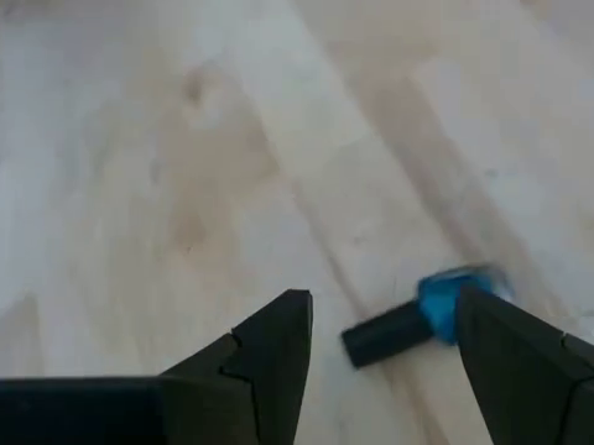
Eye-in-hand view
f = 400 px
Toward which side of the picture must the blue nail polish bottle at 443,307 be pushed to come into line with the gripper? Answer in JSON.
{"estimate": "left"}

Where the dark cap at 378,339 currently is, that's where the blue nail polish bottle at 443,307 should go; what's the move in the camera's left/right, up/down and forward/back directions? Use cm. Positive means right and up and forward. Answer in JSON.
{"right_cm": -2.3, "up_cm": -1.2, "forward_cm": 0.3}

